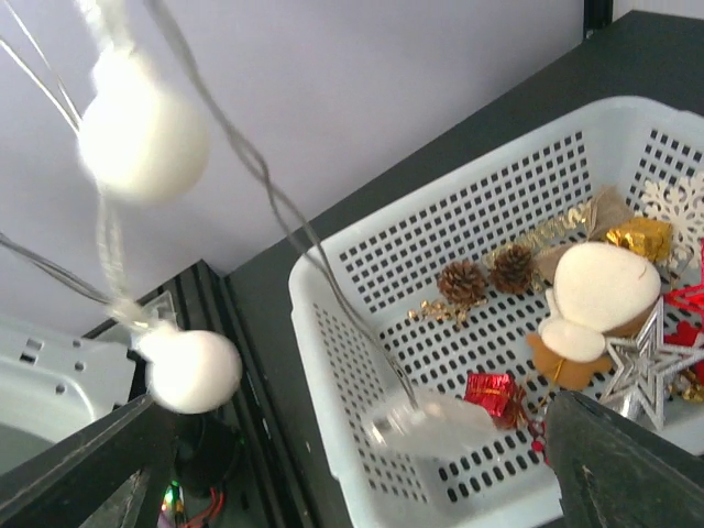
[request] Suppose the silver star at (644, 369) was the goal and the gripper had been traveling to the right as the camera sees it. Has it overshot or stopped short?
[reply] Stopped short.
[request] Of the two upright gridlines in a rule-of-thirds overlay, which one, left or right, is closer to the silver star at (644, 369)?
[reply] Right.
